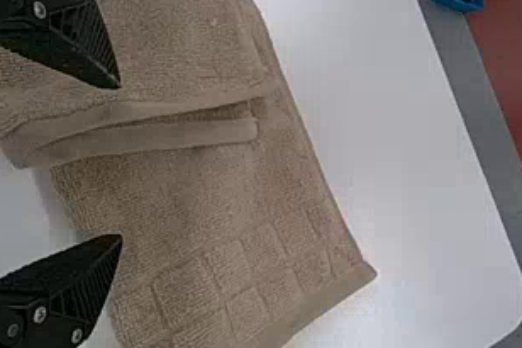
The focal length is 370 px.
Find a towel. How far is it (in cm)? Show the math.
Pixel: (241, 258)
Endpoints: (66, 210), (289, 91)
Apparent size = √((289 − 66)² + (210 − 91)²) = 253 px
Real size ≈ 17.2 cm
Distance = focal length × real size ÷ apparent size = 370 × 17.2 ÷ 253 = 25.2 cm
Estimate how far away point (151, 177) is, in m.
0.225
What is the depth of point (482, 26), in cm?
189.9
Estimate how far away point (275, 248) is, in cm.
25.2
